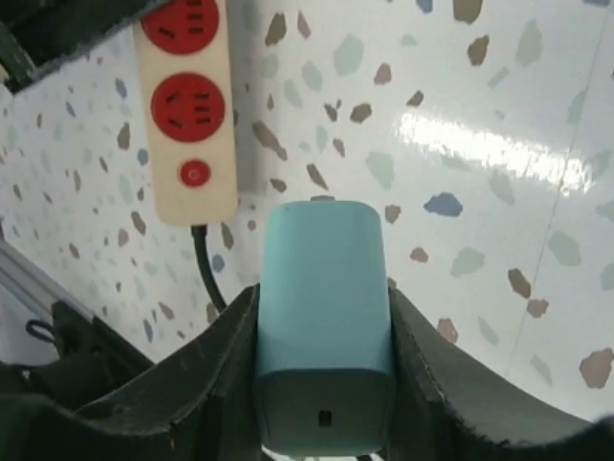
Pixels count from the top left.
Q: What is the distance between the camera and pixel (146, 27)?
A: about 27.8 cm
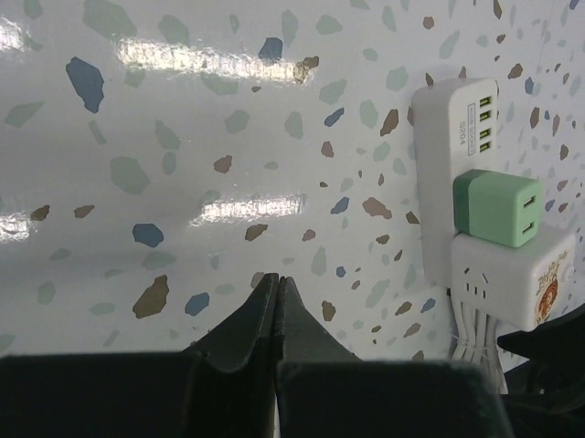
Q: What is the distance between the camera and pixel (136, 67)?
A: about 15.7 cm
